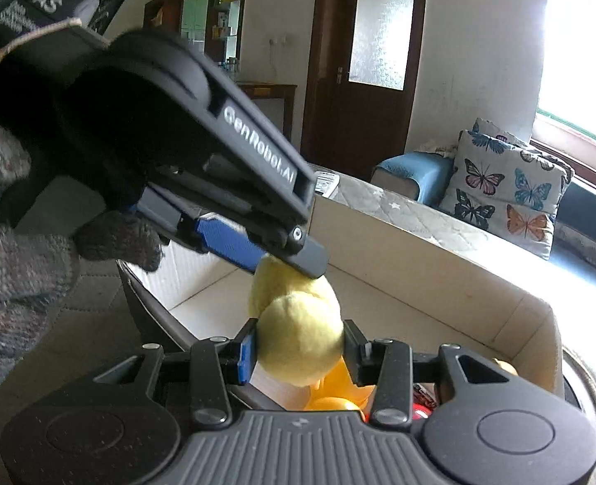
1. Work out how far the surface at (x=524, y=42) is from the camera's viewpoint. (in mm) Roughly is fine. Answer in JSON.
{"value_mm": 1133}
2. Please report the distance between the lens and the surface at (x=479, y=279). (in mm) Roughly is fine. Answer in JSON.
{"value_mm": 217}
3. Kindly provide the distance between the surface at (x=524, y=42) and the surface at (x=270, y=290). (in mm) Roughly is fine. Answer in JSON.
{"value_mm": 2054}
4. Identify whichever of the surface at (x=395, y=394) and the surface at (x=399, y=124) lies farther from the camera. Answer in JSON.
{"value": "surface at (x=399, y=124)"}
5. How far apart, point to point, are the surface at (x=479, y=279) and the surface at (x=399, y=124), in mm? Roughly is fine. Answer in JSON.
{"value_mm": 1991}
